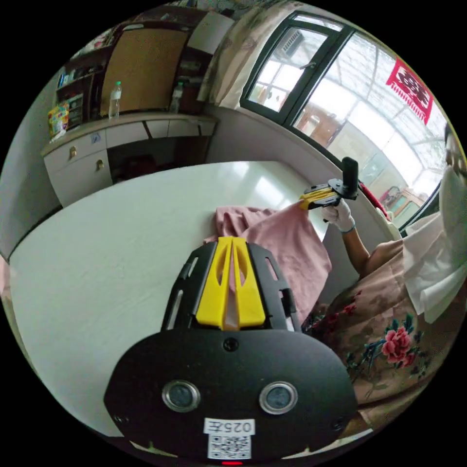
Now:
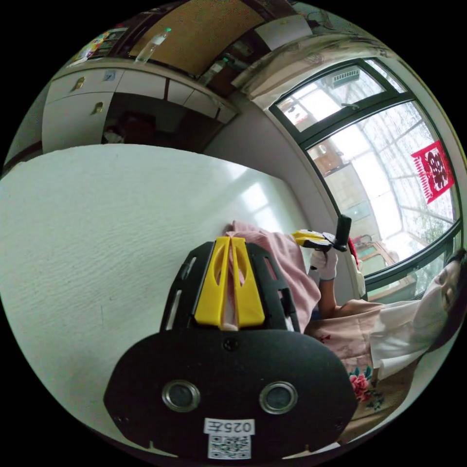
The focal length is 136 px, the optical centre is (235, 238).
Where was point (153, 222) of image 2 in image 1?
[168, 221]
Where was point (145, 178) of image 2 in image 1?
[156, 199]
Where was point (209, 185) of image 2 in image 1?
[203, 189]
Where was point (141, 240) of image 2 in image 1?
[163, 232]
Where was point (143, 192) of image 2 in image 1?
[158, 207]
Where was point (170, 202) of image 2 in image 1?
[177, 208]
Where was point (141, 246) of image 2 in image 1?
[164, 236]
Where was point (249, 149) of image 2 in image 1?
[240, 147]
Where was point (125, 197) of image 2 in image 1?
[147, 213]
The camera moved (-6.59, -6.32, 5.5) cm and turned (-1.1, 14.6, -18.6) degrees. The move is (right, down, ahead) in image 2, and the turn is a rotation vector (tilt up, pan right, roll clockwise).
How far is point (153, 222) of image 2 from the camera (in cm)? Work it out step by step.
Match in image 1: (168, 221)
Lens distortion: too large to triangulate
Depth ≈ 14.0 cm
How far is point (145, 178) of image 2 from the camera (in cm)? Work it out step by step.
Match in image 1: (156, 199)
Lens distortion: too large to triangulate
Depth ≈ 14.8 cm
